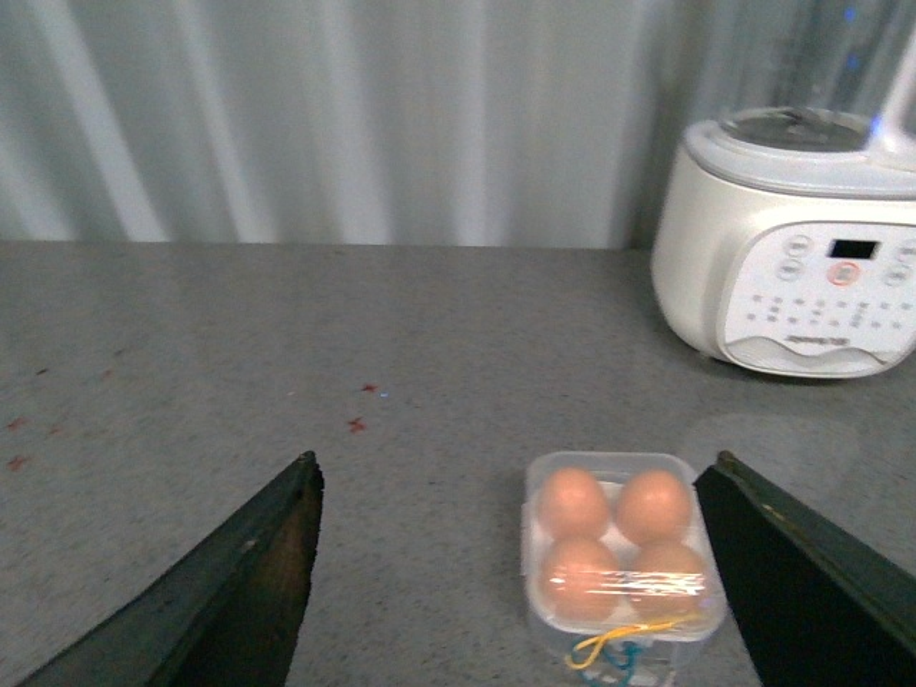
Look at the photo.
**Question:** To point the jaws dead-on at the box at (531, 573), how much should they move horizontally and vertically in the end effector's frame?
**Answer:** 3.0 centimetres right, 17.7 centimetres down

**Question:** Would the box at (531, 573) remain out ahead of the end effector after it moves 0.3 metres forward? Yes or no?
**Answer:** no

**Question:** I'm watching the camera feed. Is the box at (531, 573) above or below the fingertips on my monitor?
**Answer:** below

